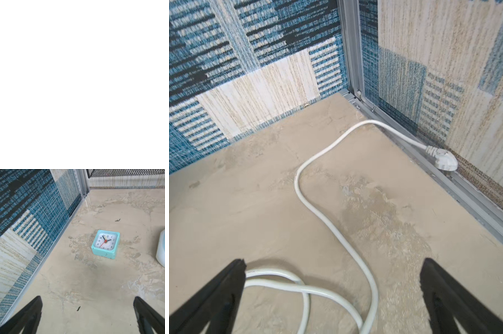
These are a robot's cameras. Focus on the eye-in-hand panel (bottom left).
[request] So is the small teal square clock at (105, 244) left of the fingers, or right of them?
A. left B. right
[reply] B.
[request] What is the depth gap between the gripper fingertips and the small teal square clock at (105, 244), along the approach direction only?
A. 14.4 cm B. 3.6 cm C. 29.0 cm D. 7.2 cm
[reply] A.
